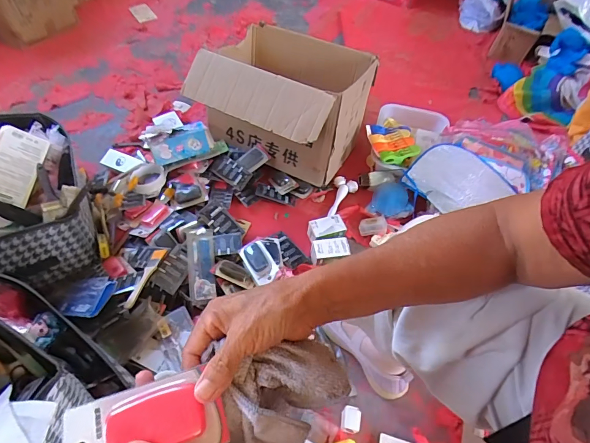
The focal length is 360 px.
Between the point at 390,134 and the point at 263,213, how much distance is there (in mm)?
431

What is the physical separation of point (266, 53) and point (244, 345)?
3.272 feet

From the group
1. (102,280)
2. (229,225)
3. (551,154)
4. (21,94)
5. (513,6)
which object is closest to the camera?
(102,280)

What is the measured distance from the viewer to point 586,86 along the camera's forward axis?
1220 millimetres

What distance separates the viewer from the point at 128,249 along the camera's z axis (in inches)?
33.43

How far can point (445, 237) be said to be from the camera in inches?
12.61

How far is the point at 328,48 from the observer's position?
0.993m

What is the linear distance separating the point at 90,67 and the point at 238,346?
52.75 inches

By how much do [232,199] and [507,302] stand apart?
0.725 meters

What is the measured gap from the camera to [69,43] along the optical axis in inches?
53.00

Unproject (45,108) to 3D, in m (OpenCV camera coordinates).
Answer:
(-0.815, -0.366, 1.142)

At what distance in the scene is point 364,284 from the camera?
31.0cm

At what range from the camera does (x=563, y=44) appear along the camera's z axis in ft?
4.404

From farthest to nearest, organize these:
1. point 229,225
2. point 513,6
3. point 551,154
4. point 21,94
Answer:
1. point 513,6
2. point 21,94
3. point 551,154
4. point 229,225

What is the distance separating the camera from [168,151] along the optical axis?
91.1 cm

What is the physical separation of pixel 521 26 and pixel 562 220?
1538 mm

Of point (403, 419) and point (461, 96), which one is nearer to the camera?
point (403, 419)

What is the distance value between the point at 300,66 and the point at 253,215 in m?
0.488

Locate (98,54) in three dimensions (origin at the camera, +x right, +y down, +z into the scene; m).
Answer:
(-0.733, -0.621, 1.308)

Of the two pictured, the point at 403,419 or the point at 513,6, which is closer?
the point at 403,419

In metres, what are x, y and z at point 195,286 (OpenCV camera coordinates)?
(-0.210, 0.136, 0.764)

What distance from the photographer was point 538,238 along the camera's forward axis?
28.1 centimetres

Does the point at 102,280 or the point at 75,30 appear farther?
the point at 75,30
